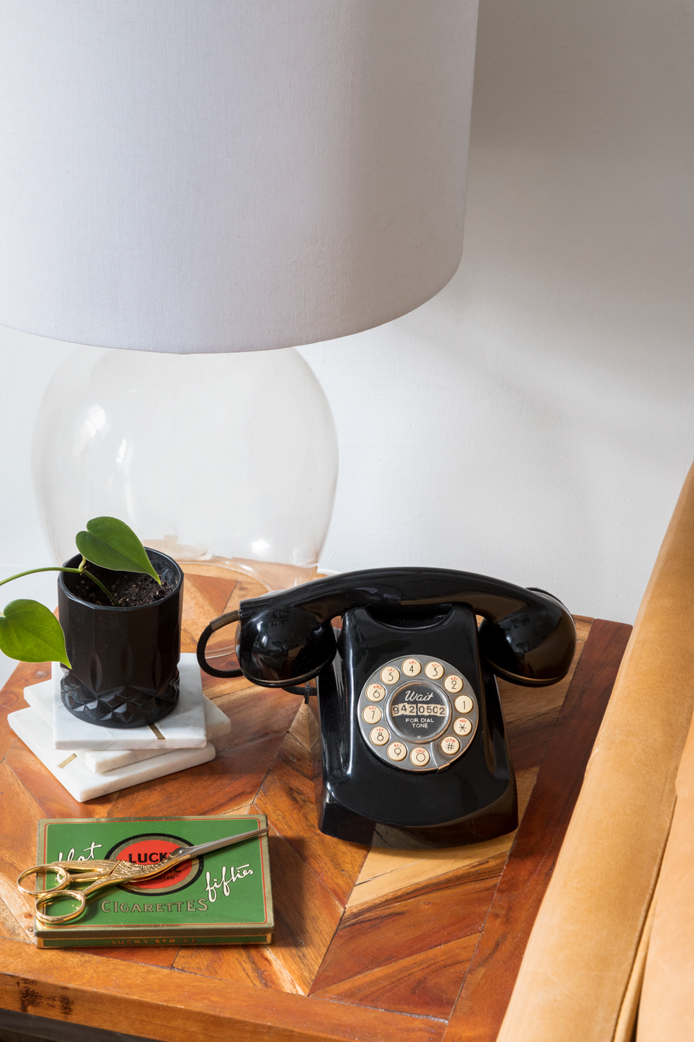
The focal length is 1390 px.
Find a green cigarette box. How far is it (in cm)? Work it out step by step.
Position in the image: (170, 895)
Edge pixels: (39, 879), (270, 887)
Span in the image = √((270 − 39)² + (887 − 879)²) = 231 px
Physical span ≈ 13.8 cm
Distance from the camera = focal length × physical span / span in the image = 1390 × 13.8 / 231 = 83.0 cm
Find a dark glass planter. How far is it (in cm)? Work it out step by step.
Position in the image: (121, 652)
Edge pixels: (110, 725), (148, 550)
Span in the image = √((148 − 110)² + (725 − 550)²) = 179 px
Physical span ≈ 11.6 cm
Distance from the camera = focal length × physical span / span in the image = 1390 × 11.6 / 179 = 90.1 cm
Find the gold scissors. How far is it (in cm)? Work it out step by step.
Position in the image: (110, 874)
Edge pixels: (23, 893), (266, 833)
Span in the image = √((266 − 23)² + (893 − 833)²) = 250 px
Physical span ≈ 15.0 cm
Distance from the camera = focal length × physical span / span in the image = 1390 × 15.0 / 250 = 83.4 cm
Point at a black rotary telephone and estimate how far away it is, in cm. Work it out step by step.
Position in the image: (407, 693)
Edge pixels: (254, 599), (513, 771)
Span in the image = √((513 − 254)² + (771 − 599)²) = 311 px
Physical span ≈ 20.4 cm
Distance from the camera = focal length × physical span / span in the image = 1390 × 20.4 / 311 = 91.2 cm
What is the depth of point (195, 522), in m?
1.16
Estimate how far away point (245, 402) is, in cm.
105.6
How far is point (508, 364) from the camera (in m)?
1.20
